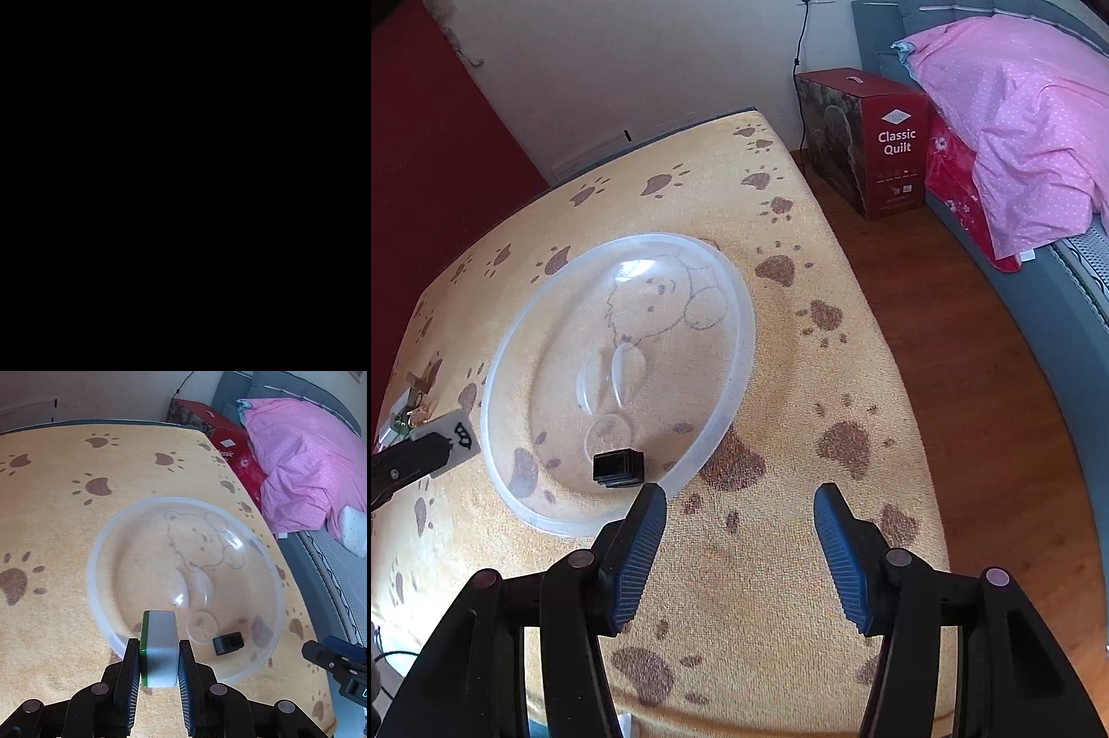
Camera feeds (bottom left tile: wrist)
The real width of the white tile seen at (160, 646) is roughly 0.7 in.
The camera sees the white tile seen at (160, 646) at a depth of 4.2 in.
